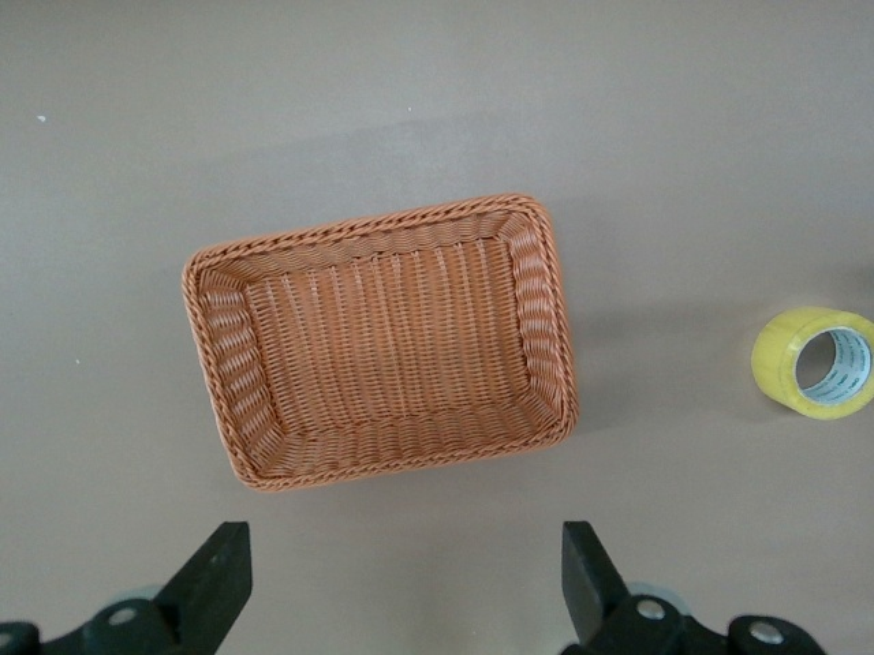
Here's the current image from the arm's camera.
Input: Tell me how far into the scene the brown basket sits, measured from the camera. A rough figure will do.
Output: 55 centimeters.
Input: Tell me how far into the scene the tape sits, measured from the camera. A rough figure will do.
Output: 56 centimeters.
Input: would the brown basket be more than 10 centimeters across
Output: Yes.
